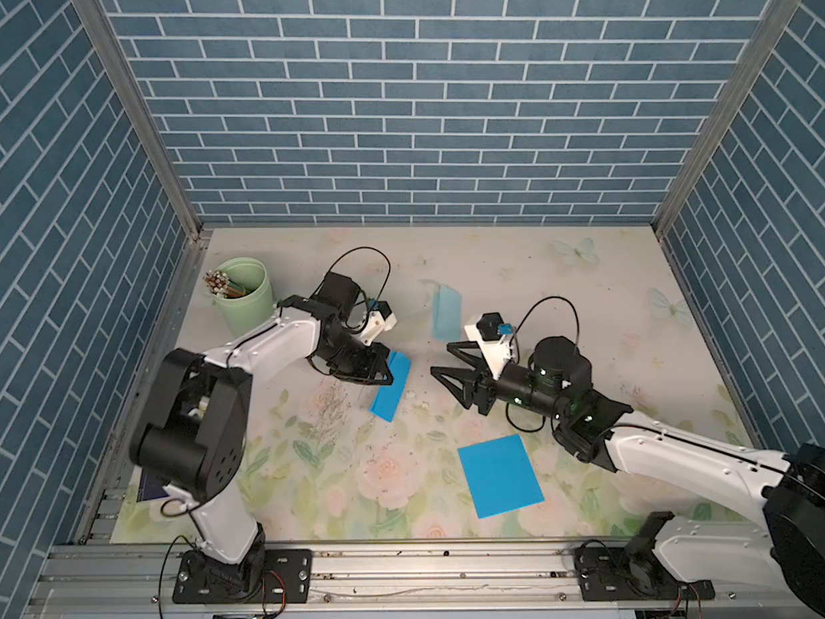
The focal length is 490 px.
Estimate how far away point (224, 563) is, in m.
0.63
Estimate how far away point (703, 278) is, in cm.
111.3
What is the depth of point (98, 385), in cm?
90.0
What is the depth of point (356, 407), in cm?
93.2
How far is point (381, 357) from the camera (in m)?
0.81
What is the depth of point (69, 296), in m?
0.81
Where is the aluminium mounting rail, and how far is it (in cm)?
(510, 573), 76.0 cm
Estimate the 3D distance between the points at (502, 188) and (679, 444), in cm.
74.1
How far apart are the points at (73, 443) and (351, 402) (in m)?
0.47
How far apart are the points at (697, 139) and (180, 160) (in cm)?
115.6
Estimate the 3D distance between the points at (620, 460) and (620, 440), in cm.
2.8
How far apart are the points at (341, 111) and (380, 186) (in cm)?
20.9
